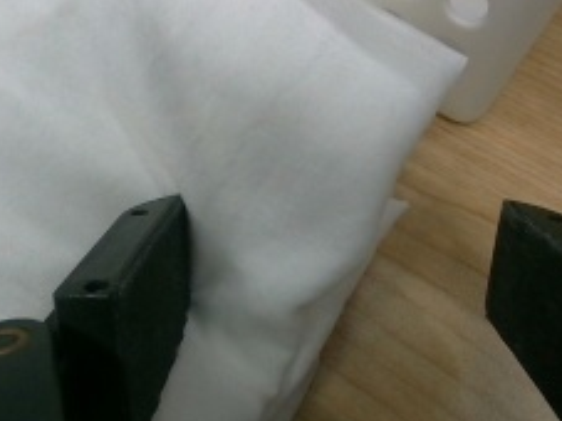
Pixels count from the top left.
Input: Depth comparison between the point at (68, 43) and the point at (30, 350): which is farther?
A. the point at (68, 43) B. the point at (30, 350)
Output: A.
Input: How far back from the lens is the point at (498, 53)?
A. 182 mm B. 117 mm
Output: B.
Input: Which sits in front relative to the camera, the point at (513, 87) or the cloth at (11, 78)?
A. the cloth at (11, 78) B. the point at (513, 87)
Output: A.
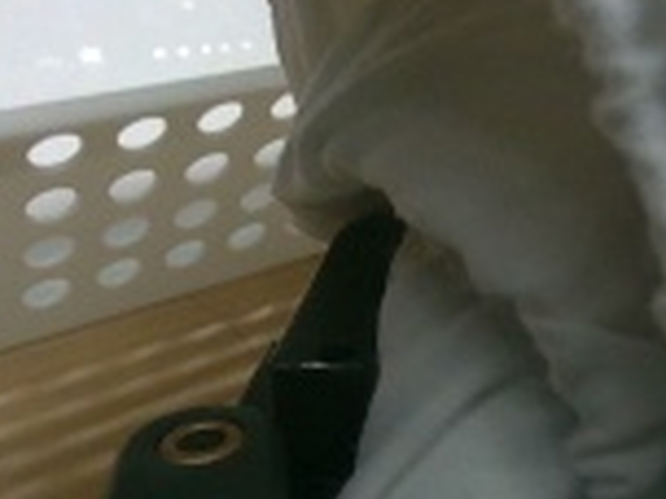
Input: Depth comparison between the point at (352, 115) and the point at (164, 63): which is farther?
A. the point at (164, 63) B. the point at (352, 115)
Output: A.
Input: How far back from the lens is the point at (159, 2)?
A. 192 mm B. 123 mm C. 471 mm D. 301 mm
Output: D.
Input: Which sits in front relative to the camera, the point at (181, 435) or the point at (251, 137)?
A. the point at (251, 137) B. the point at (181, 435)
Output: B.
